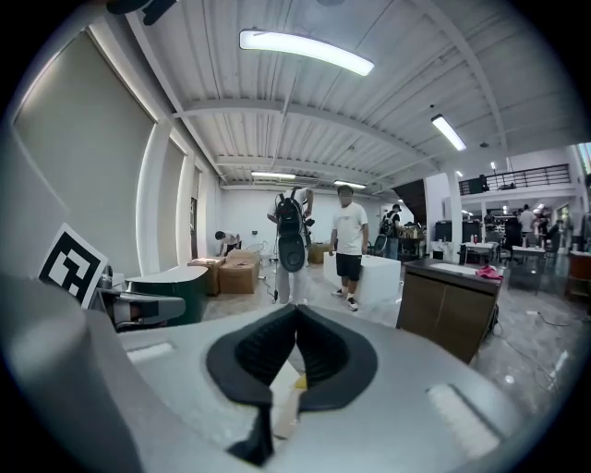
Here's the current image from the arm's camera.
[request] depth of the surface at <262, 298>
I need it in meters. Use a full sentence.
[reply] The estimated depth of the surface at <262, 298> from the camera is 1.96m.
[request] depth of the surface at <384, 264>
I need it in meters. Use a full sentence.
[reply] The estimated depth of the surface at <384, 264> from the camera is 1.71m.
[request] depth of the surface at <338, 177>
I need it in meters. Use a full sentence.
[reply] The estimated depth of the surface at <338, 177> from the camera is 3.74m.
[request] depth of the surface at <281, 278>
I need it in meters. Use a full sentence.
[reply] The estimated depth of the surface at <281, 278> from the camera is 1.68m.
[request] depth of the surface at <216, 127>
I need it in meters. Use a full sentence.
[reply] The estimated depth of the surface at <216, 127> from the camera is 1.79m.
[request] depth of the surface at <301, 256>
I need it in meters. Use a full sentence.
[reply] The estimated depth of the surface at <301, 256> from the camera is 1.53m.
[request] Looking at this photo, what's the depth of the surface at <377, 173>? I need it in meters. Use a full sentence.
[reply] In this image, the depth of the surface at <377, 173> is roughly 3.49m.
